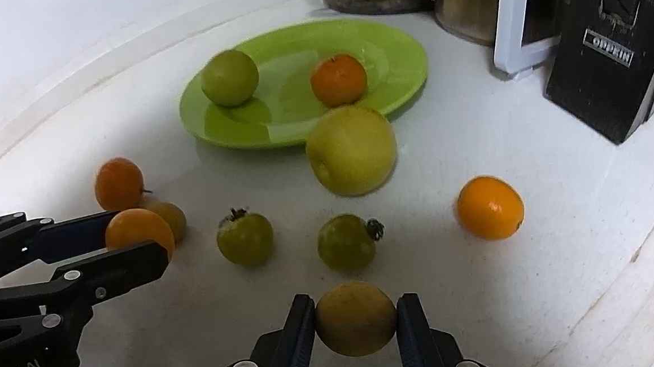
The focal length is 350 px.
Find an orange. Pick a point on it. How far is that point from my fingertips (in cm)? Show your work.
Where the fingertips would meet: pixel (358, 305), depth ≈ 12.9 cm
Orange: pixel (489, 205), depth ≈ 16.3 cm
Ahead = object depth − fingertip depth = 16.3 − 12.9 = 3.4 cm
Right of the fingertips ≈ 6.5 cm
Down from the fingertips ≈ -3.9 cm
Total distance = √(ahead² + right² + down²) = √(3.4² + 6.5² + (-3.9)²) = 8.3 cm
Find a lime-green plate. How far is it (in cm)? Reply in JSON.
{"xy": [282, 111], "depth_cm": 26.7}
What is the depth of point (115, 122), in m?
0.32
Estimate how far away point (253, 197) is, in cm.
21.6
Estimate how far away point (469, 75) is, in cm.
29.0
